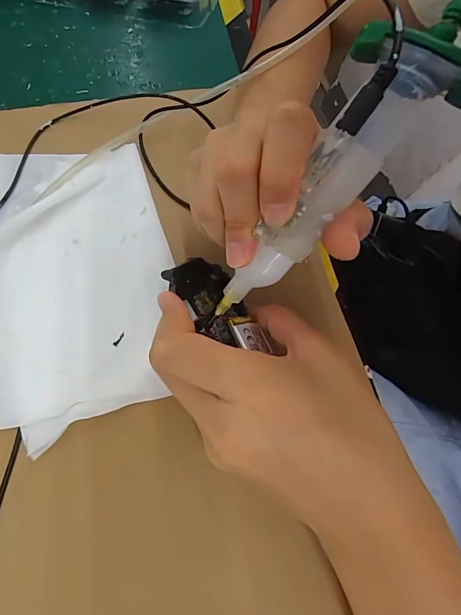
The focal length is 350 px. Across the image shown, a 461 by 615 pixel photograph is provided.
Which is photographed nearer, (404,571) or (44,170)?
(404,571)

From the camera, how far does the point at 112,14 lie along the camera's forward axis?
286 millimetres

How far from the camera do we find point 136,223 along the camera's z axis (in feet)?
0.748

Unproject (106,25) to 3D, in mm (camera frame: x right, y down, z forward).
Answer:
(-126, -290, 282)

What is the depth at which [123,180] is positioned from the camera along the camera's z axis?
23.4cm

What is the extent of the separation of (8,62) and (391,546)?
1.363 ft

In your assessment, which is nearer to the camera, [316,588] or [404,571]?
[404,571]

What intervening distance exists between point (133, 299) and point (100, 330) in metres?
0.027

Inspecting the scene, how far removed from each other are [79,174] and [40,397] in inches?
5.80

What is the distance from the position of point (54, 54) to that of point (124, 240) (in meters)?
0.222

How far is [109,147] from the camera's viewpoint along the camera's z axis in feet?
0.768

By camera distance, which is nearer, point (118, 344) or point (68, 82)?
point (118, 344)

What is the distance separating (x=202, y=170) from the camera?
0.524 ft

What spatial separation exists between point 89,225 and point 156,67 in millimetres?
181

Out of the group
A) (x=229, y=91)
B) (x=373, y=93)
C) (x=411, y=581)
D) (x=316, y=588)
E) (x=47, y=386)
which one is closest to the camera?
(x=373, y=93)

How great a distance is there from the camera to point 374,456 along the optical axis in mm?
171

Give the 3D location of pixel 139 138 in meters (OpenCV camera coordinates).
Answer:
(-0.072, -0.133, 0.240)

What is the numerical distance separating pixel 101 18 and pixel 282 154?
32.5cm

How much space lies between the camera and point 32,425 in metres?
0.189

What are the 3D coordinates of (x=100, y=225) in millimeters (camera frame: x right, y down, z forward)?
(-92, -59, 222)

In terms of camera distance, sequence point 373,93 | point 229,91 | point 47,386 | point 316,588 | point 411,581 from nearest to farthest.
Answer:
1. point 373,93
2. point 411,581
3. point 47,386
4. point 316,588
5. point 229,91

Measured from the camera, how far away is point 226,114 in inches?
9.77

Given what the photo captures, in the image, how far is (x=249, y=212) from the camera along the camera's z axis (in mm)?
148
